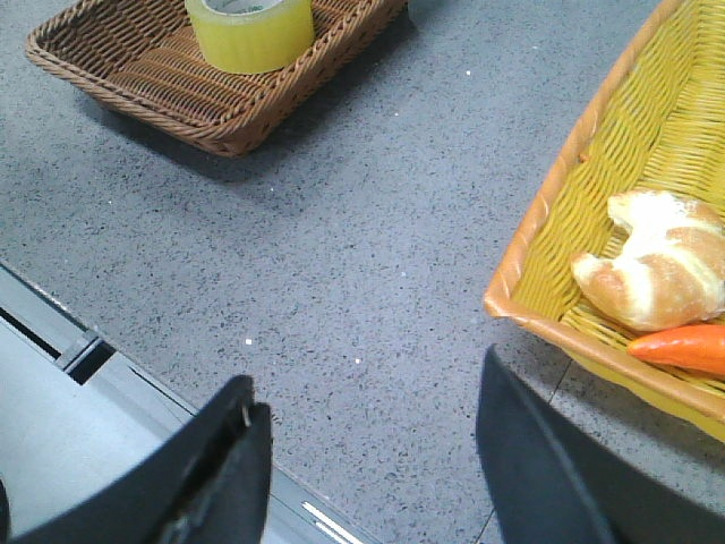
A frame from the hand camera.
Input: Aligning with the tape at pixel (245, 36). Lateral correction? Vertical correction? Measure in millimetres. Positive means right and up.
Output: (-104, 80)
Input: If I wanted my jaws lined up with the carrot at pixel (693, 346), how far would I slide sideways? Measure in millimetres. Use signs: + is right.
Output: 173
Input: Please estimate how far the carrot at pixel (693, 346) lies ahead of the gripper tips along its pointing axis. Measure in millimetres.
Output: 167
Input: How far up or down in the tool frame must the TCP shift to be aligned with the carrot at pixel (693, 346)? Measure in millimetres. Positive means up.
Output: -77
